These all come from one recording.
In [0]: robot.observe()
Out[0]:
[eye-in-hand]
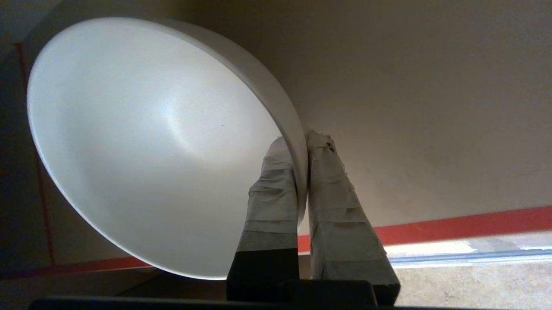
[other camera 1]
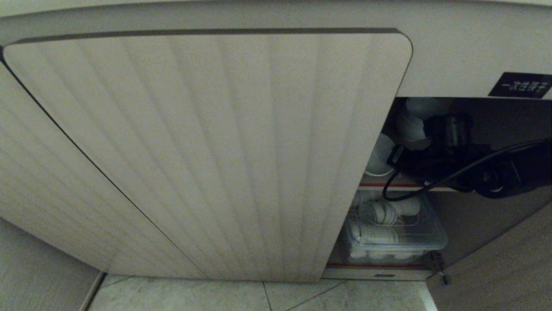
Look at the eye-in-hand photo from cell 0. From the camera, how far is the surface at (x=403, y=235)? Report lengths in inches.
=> 5.2 inches
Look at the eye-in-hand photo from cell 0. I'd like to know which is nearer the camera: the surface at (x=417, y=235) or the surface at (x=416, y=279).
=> the surface at (x=417, y=235)
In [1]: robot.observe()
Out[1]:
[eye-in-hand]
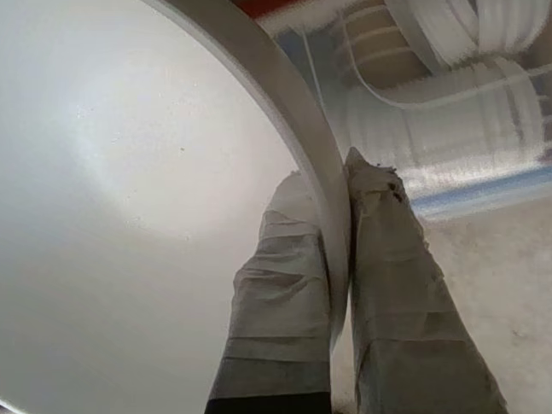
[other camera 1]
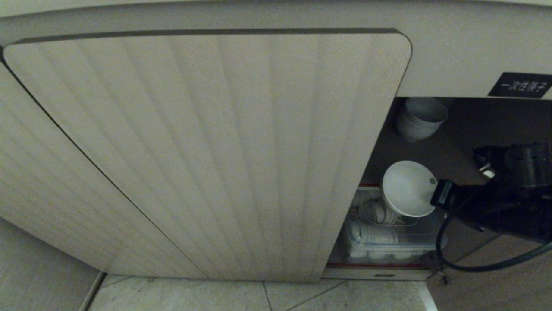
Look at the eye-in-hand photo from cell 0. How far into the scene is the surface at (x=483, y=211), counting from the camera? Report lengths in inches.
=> 4.7 inches
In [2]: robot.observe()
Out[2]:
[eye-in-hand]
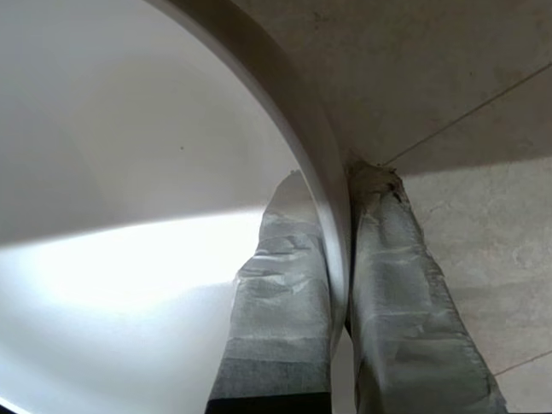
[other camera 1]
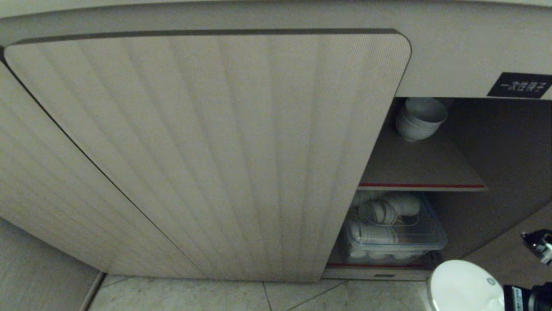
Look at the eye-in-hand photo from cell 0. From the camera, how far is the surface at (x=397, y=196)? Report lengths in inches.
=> 5.4 inches
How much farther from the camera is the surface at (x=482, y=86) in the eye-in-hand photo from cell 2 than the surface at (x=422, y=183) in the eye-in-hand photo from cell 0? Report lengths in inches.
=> 17.6 inches
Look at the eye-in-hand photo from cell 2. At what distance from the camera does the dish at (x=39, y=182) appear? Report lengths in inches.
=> 6.1 inches
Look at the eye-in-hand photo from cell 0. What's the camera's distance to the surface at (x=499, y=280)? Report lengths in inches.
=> 19.1 inches
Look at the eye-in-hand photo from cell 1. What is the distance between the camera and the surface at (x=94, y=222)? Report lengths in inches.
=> 6.2 inches
